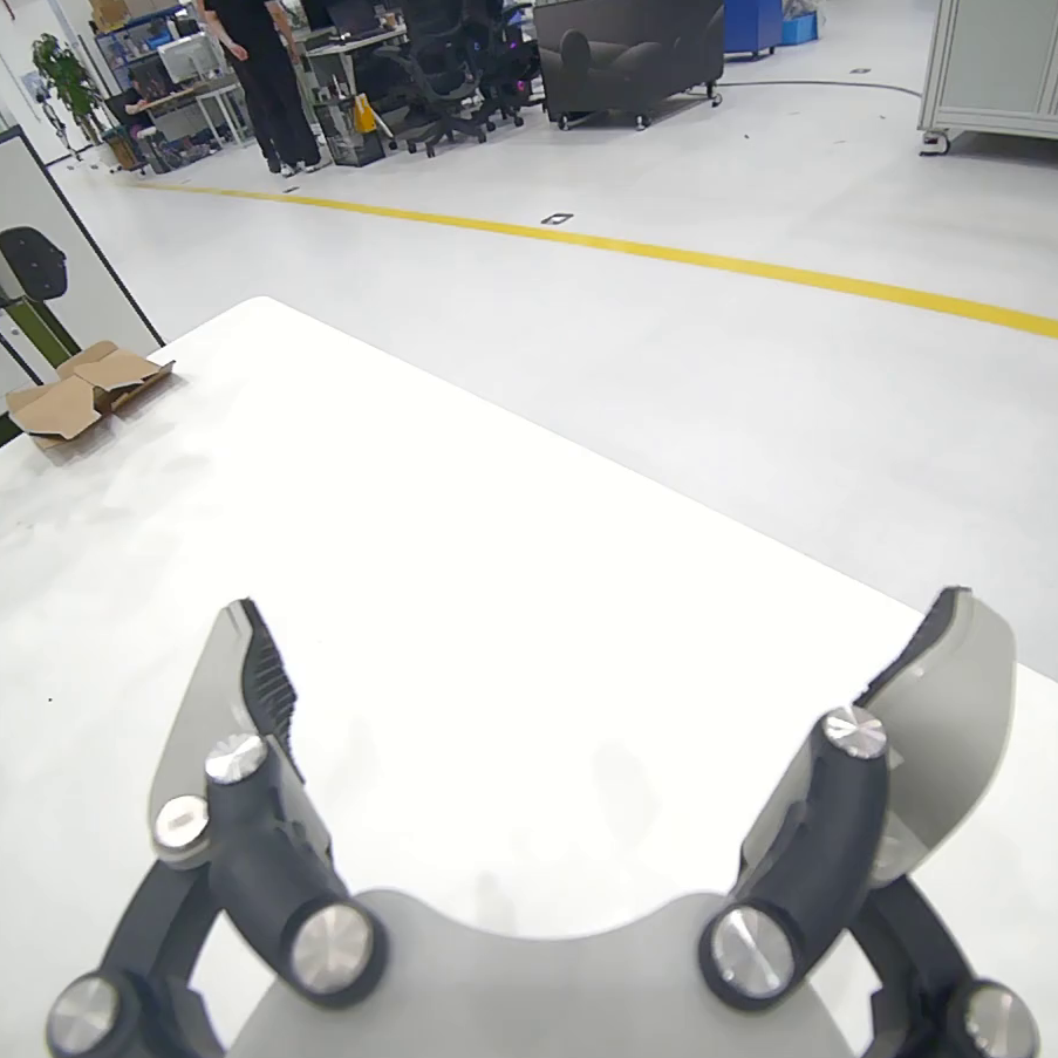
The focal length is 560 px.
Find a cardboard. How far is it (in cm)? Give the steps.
Location: (100, 380)
Edges: (20, 427), (141, 357)
Size in the image = √((141 - 20)² + (427 - 357)²) = 140 px
Real size ≈ 13.9 cm
Distance from the camera = focal length × real size / size in the image = 560 × 13.9 / 140 = 55.6 cm
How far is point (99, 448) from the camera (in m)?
0.534
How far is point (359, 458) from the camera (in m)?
0.439
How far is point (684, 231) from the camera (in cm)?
218.4
